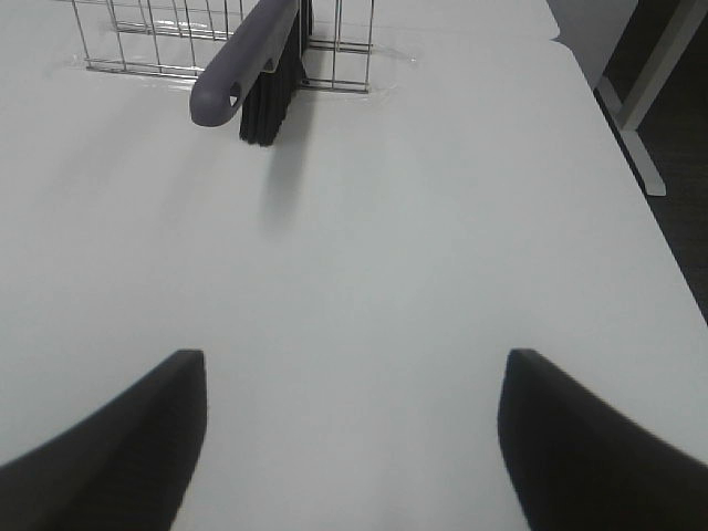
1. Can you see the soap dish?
No.
2. Determine the distance from the brush seen at (257, 66) to pixel (276, 508). If it isn't there, say "N/A".
12.2 in.
3. Which is nearer in depth, pixel (373, 375) or pixel (682, 487)?
Pixel (682, 487).
